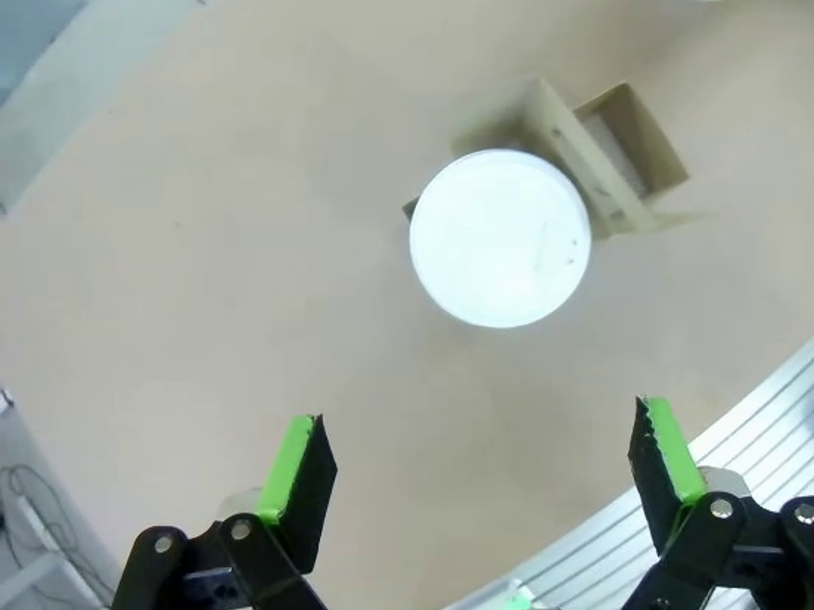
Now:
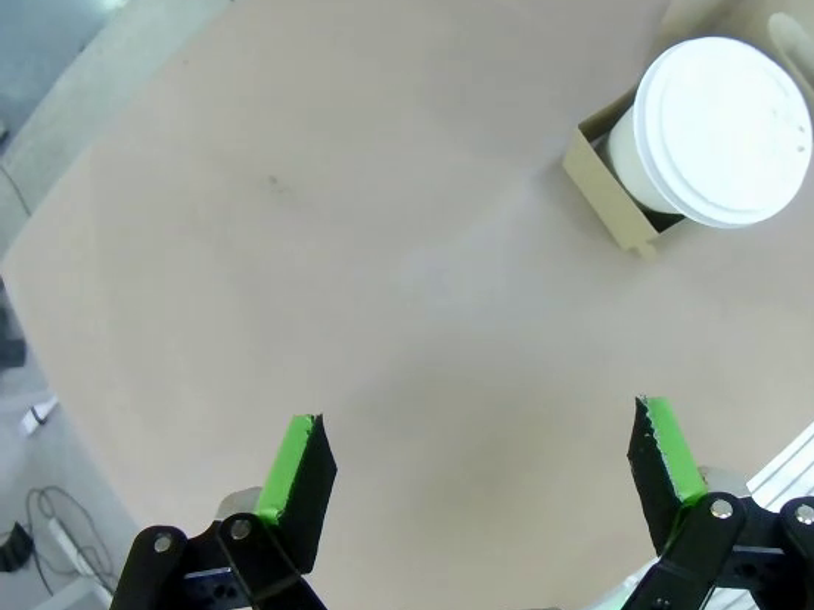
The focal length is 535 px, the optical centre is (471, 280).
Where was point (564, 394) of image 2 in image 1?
[421, 422]
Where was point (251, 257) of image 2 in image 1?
[162, 291]
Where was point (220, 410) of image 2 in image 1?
[142, 419]
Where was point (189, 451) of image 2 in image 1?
[119, 452]
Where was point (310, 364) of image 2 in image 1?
[211, 385]
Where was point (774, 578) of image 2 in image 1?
on the gripper
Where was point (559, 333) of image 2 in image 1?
[417, 369]
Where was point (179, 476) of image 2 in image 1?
[112, 472]
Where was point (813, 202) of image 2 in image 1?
[680, 252]
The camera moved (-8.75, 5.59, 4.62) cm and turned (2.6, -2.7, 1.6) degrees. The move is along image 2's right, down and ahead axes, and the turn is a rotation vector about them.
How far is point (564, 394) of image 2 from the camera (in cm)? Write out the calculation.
In image 1: (421, 422)
Lens distortion: small
With the camera's turn undone = (421, 422) rotated by (-2.6, 2.7, -1.6) degrees = (450, 449)
Shift in x = 450 − 564 = -114 px
Pixels from centre = 450 − 471 = -21 px
Depth = (focal length × move right − pixels from centre × move ahead) ÷ shift = (535 × (-8.75) − (-21) × 4.62) ÷ (-114) = (-4681.25 − (-97.02)) ÷ (-114) = -4584.23 ÷ (-114) = 40.2 cm
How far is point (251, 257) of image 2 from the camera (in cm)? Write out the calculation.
In image 1: (162, 291)
Lens distortion: too large to triangulate
Depth ≈ 40.3 cm
